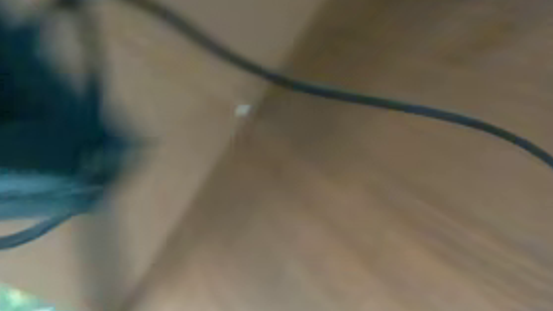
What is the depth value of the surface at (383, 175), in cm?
62.0 centimeters
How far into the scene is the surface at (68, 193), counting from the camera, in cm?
10.5 centimeters
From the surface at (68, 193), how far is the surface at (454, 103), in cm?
52.3 centimeters
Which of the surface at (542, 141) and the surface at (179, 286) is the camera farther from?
the surface at (179, 286)
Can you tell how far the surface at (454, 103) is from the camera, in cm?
58.7 centimeters
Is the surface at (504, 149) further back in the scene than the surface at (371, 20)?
no
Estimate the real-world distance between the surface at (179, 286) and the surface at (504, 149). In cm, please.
51.2 centimeters
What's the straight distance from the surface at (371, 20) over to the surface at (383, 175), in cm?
26.7 centimeters
